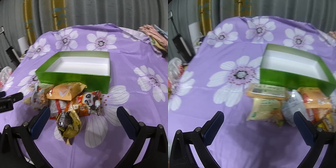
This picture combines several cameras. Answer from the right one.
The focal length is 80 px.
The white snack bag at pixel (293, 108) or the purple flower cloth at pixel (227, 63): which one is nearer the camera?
The white snack bag.
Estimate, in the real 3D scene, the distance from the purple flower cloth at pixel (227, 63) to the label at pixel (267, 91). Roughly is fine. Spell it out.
Two hundred thirty millimetres.
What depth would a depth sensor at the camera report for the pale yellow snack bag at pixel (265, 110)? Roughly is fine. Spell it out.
One hundred sixty-one millimetres.
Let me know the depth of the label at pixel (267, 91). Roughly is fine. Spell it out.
Two hundred two millimetres.
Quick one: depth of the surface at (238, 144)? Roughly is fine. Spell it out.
One hundred thirty-nine millimetres.
